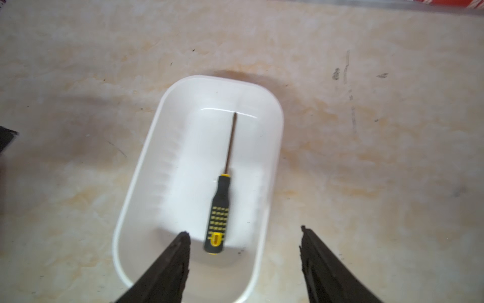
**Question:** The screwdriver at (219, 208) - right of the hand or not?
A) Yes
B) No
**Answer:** B)

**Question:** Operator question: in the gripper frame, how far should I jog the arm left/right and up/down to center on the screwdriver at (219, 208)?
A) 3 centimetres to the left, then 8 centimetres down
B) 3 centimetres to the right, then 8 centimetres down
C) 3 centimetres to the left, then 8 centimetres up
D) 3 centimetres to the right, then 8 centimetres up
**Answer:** A)

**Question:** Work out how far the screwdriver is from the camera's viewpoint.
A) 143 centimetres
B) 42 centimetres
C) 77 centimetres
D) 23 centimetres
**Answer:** D)

